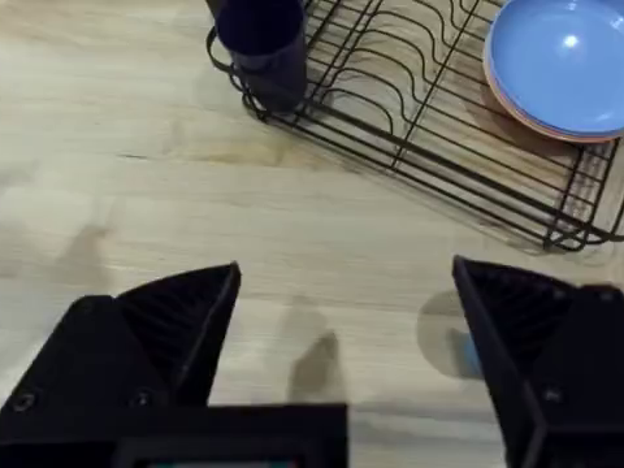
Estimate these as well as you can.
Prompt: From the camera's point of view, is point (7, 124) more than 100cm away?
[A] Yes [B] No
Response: [B] No

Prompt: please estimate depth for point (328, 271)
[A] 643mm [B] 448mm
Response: [B] 448mm

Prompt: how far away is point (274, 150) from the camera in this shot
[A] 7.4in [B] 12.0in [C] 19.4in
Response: [C] 19.4in

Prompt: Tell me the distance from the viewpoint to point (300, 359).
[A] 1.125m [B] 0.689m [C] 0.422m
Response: [C] 0.422m

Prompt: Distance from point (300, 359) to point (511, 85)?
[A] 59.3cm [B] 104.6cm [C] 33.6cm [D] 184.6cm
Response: [C] 33.6cm

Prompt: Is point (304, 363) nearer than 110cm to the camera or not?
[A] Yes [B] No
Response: [A] Yes

